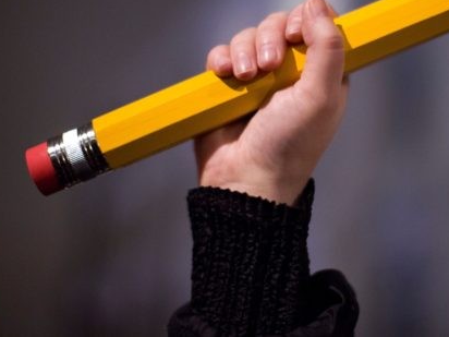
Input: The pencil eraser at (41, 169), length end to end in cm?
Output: 3.0 cm.
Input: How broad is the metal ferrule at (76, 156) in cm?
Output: 3.1 cm.
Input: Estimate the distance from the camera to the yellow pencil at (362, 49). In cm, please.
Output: 38.9 cm.
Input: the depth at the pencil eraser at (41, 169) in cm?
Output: 40.1 cm.
